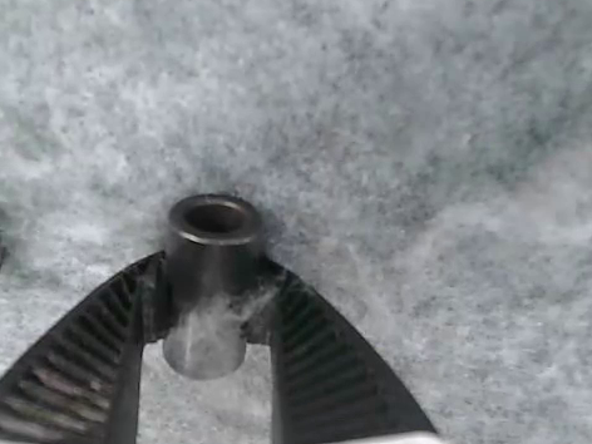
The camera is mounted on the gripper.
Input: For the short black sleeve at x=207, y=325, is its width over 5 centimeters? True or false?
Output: false
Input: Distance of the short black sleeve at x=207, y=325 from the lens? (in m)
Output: 0.108 meters
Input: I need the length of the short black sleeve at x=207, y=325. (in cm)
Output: 3.7 centimeters
